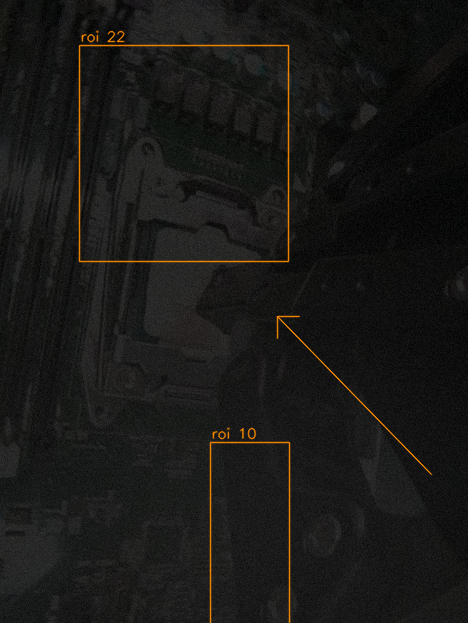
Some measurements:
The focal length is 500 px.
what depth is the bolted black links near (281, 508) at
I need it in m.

0.078

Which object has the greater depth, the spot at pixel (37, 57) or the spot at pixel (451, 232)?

spot at pixel (37, 57)

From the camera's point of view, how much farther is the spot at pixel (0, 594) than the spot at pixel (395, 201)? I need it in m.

0.068

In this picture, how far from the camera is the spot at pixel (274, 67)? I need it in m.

0.213

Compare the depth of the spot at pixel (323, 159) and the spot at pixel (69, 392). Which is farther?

spot at pixel (323, 159)

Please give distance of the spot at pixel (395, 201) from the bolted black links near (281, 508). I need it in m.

0.056

